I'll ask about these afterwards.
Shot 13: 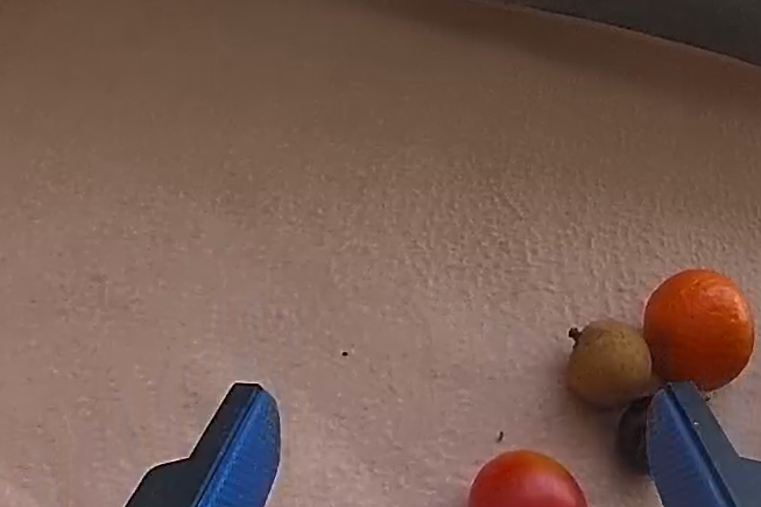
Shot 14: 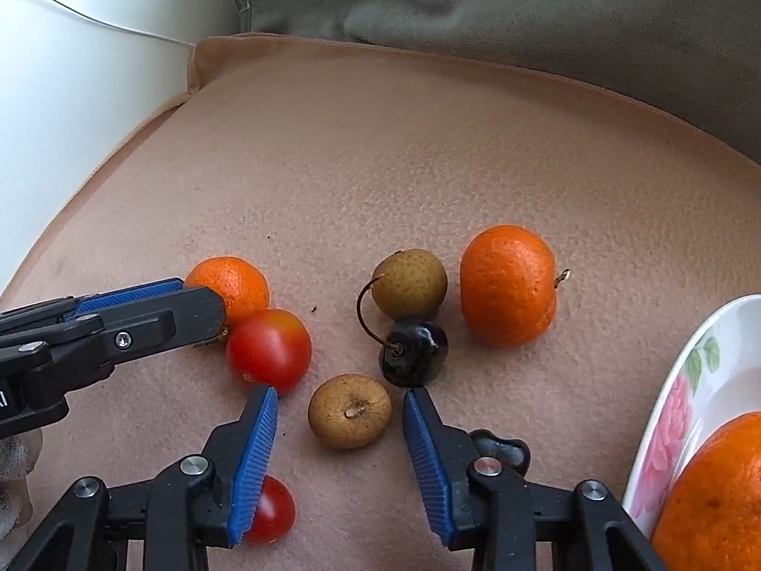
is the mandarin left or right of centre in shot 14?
Left.
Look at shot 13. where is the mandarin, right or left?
Right.
